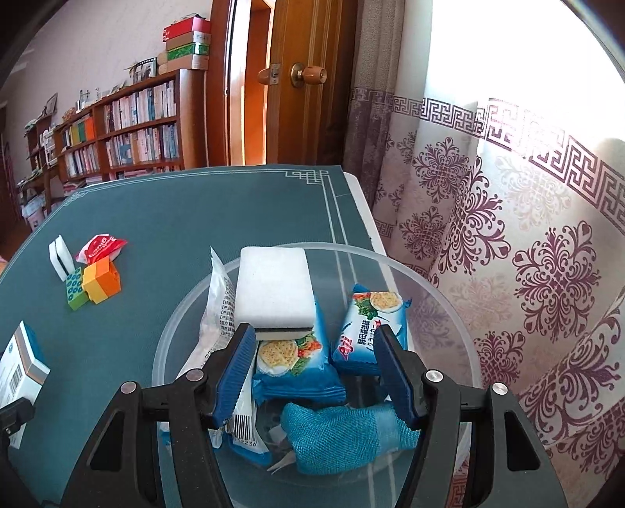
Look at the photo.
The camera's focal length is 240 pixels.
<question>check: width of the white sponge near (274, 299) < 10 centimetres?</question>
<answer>yes</answer>
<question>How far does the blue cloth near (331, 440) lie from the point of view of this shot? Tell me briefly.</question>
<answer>9.4 centimetres or so.</answer>
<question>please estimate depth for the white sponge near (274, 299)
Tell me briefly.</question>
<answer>13.3 centimetres.</answer>
